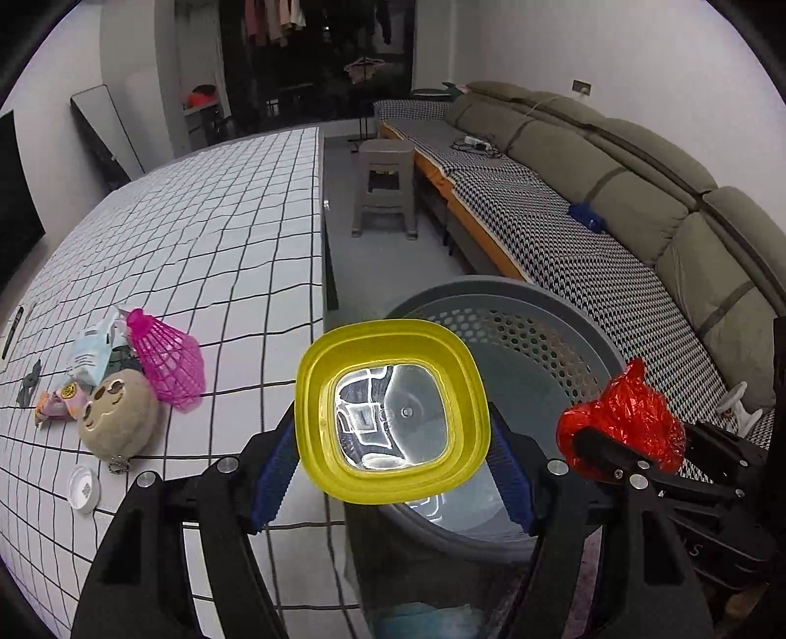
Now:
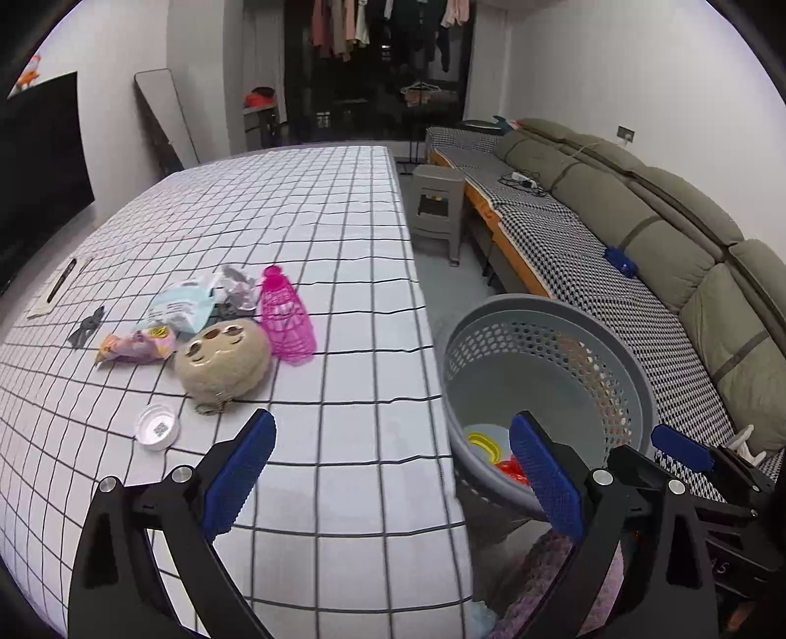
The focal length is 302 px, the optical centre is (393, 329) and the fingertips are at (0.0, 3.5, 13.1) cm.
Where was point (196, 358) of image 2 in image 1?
[88, 422]
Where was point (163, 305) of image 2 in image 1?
[73, 358]
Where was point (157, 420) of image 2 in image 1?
[83, 480]
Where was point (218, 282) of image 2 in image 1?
[113, 326]
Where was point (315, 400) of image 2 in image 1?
[204, 453]
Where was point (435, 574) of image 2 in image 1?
out of view
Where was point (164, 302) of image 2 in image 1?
[74, 354]
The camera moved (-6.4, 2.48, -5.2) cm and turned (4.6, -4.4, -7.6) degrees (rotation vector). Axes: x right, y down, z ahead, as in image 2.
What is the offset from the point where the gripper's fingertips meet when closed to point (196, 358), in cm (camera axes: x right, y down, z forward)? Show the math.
Same point in image 1: (88, 422)
Lens distortion: too large to triangulate
Estimated depth: about 17.7 cm
Right of the camera: about -13.7 cm
Down from the camera: about 2.0 cm
From the fingertips = (right, down, depth) - fingertips = (-13.7, 2.0, 17.7) - (0.0, 3.5, 13.1) = (-13.7, -1.5, 4.6) cm
Between the fingers? no
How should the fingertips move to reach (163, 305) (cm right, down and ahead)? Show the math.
Same point in image 1: (73, 358)
Lens distortion: too large to triangulate
Estimated depth: about 22.6 cm
Right of the camera: about -22.0 cm
Down from the camera: about -2.3 cm
From the fingertips = (right, down, depth) - fingertips = (-22.0, -2.3, 22.6) - (0.0, 3.5, 13.1) = (-22.0, -5.8, 9.5) cm
Between the fingers? no
